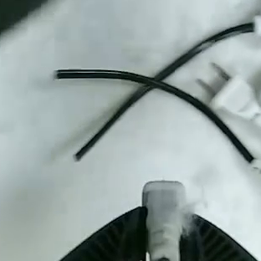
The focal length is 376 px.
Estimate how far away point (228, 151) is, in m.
0.219
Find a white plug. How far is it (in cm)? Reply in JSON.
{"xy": [162, 201], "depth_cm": 13.2}
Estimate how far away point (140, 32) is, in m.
0.221
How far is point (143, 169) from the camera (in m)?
0.218
